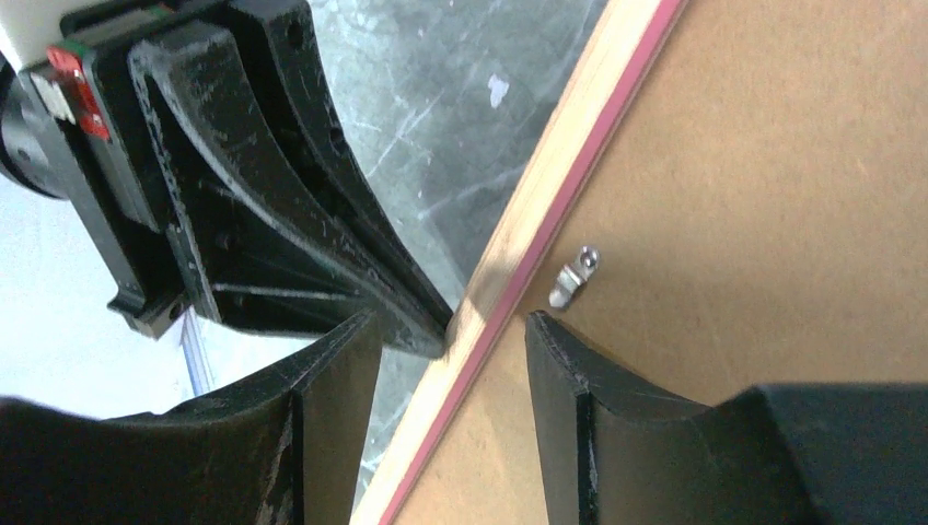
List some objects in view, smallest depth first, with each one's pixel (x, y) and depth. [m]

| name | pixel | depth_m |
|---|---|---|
| brown wooden board | [758, 210] | 0.107 |
| brown wooden board | [626, 39] | 0.122 |
| small silver screw | [572, 277] | 0.144 |

